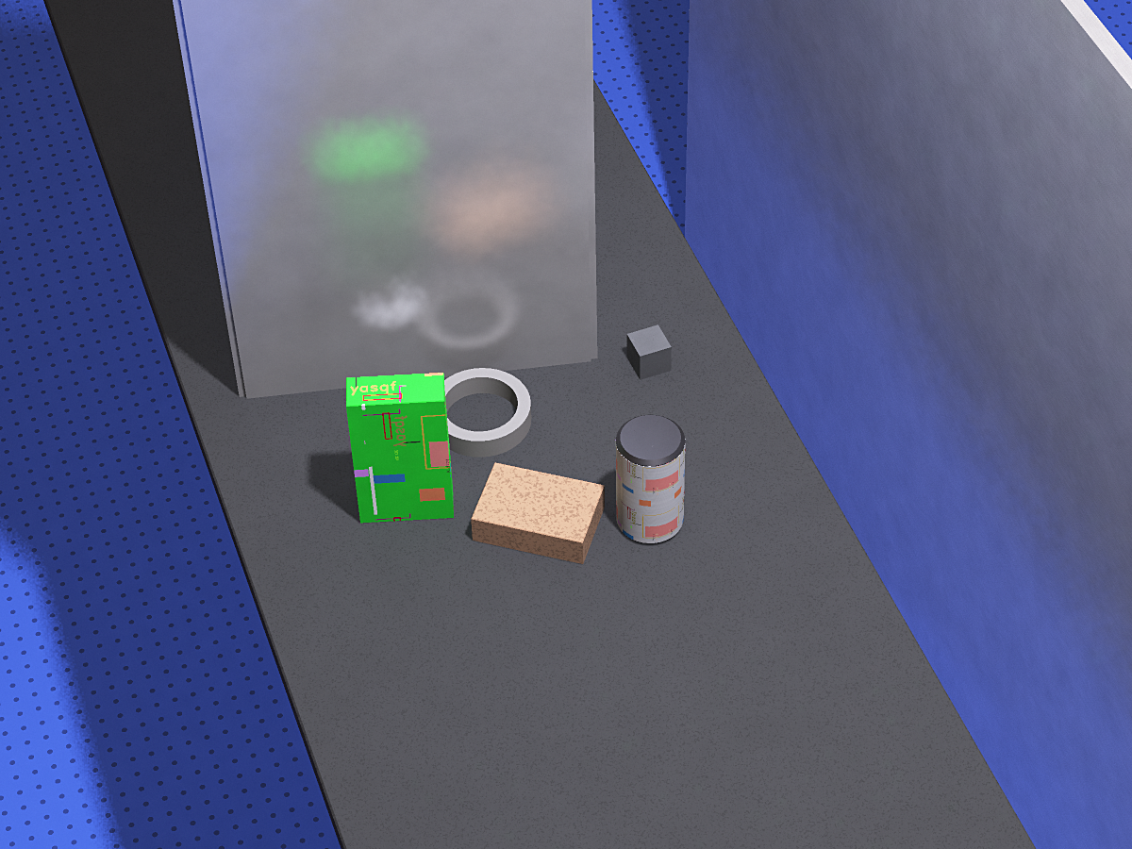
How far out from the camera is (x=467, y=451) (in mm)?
2529

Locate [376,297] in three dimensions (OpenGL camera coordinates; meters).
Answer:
(-0.189, 0.127, -2.513)

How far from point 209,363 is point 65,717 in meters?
0.84

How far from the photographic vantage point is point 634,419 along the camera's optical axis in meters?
2.40

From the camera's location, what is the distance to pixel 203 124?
2.32 metres

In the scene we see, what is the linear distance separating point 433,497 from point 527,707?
251mm

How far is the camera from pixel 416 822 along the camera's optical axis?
7.340ft

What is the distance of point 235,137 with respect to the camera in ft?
7.67

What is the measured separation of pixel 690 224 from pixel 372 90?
1482 millimetres

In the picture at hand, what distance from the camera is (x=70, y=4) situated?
3.05 meters

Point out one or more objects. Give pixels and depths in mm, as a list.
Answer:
- box (538,513): 2436 mm

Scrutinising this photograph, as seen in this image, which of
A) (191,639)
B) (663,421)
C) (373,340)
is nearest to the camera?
(663,421)

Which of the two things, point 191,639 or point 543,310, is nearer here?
point 543,310

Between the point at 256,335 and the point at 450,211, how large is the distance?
248 millimetres

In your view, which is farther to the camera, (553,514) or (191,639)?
(191,639)

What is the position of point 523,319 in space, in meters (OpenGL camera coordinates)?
(-0.044, 0.107, -2.563)

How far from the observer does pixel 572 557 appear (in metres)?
2.43

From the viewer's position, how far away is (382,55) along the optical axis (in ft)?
7.52
